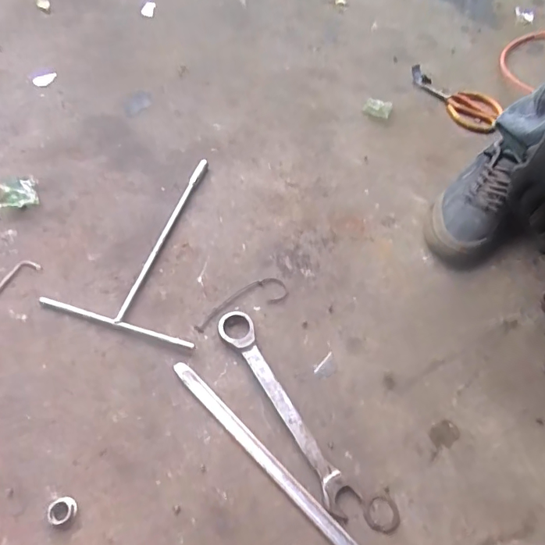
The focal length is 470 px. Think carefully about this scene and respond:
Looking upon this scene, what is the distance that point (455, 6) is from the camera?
1.035 meters

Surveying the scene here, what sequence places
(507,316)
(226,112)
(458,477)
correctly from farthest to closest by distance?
(226,112) → (507,316) → (458,477)

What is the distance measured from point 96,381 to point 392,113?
645 millimetres

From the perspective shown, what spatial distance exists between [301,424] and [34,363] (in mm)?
310

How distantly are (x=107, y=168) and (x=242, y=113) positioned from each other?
0.781 feet

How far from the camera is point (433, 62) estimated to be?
3.076ft

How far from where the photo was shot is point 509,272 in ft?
2.240

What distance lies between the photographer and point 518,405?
1.903 feet

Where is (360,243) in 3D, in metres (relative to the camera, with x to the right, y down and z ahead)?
(0.128, -0.043, 0.690)

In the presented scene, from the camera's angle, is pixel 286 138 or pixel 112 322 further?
pixel 286 138

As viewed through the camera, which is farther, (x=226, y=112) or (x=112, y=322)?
(x=226, y=112)

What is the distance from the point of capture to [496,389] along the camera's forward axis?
58.7 centimetres

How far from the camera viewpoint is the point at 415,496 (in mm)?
512

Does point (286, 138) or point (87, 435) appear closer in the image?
point (87, 435)

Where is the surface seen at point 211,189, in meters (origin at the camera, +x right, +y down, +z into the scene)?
(-0.092, -0.125, 0.713)

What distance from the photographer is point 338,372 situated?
1.873 ft

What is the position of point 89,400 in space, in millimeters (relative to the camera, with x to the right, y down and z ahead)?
(-200, 139, 518)

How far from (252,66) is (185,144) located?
21.1 centimetres

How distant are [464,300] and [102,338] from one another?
47.0 centimetres

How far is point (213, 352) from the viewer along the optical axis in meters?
0.573

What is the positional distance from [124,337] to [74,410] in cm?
9.5

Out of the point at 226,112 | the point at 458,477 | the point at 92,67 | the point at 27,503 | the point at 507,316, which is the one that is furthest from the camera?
the point at 92,67

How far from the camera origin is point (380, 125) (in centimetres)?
82.6
